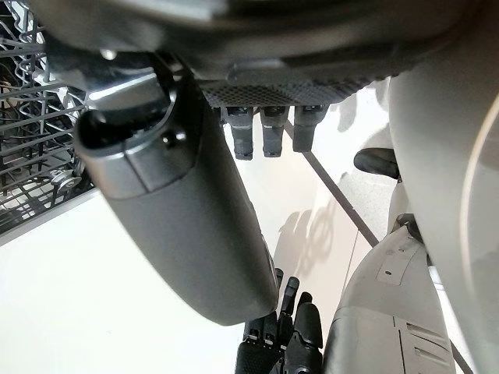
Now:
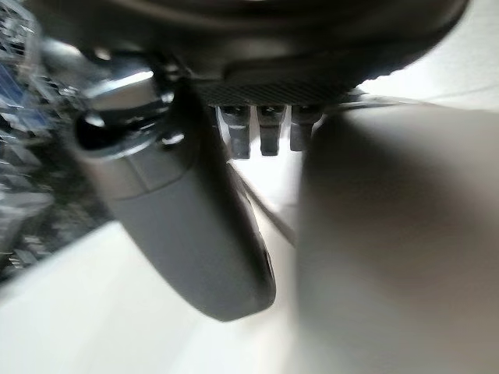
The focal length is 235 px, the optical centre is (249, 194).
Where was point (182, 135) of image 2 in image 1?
on the gripper
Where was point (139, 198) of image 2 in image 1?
on the gripper
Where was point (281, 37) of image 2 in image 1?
on the gripper
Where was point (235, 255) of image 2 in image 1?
on the gripper
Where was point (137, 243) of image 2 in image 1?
on the gripper
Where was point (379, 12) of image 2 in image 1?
on the gripper
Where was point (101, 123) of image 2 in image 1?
on the gripper
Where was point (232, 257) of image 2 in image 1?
on the gripper
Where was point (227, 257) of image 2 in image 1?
on the gripper
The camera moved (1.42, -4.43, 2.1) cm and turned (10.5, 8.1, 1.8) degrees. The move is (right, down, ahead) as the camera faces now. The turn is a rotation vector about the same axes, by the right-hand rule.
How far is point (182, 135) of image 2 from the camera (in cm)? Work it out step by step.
Match in image 1: it moves with the camera, so can't triangulate
Estimated depth ≈ 4.9 cm
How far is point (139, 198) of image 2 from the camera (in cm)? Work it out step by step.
Match in image 1: it moves with the camera, so can't triangulate
Estimated depth ≈ 5.3 cm
